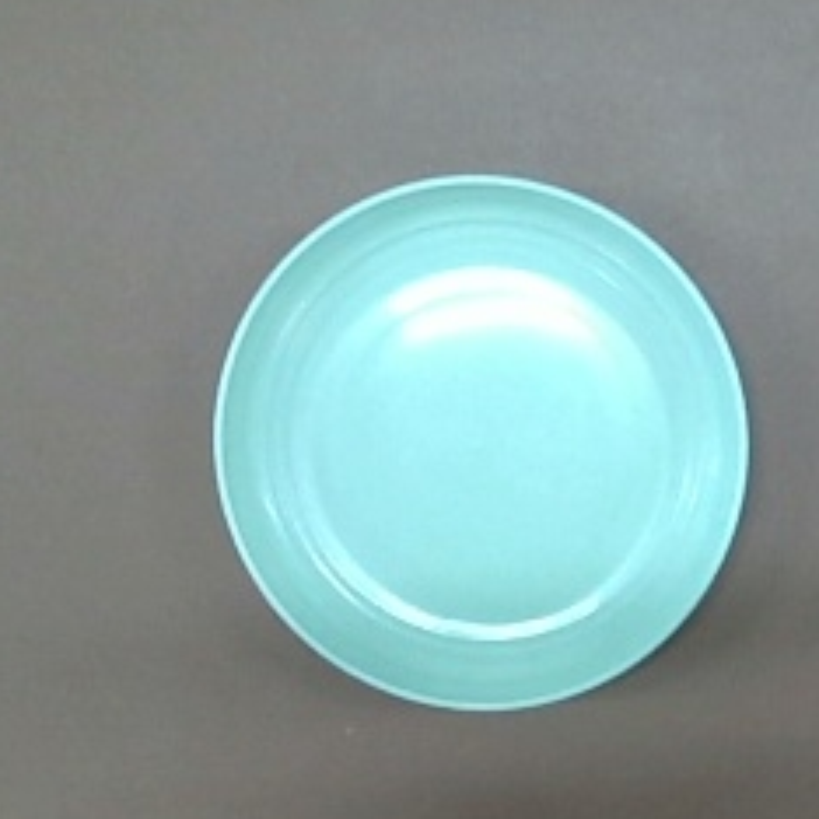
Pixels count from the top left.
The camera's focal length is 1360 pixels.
the green plate est. width = 19.8 cm
estimated depth of the green plate = 52.0 cm
